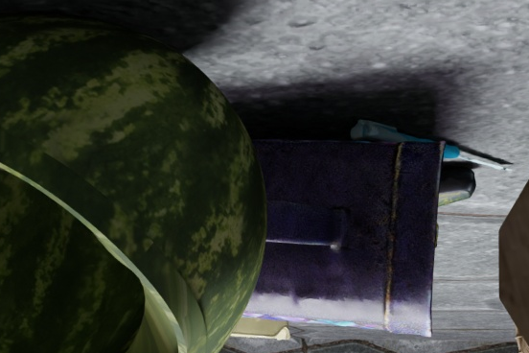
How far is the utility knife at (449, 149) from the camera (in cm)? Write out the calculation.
Edge pixels: (352, 128), (511, 167)
Physical size parallel to the image plane ≈ 11.9 cm
Size in the image = √((511 − 352)² + (167 − 128)²) = 164 px
Focal length ≈ 880 px
Depth = focal length × physical size ÷ size in the image = 880 × 11.9 ÷ 164 = 63.9 cm
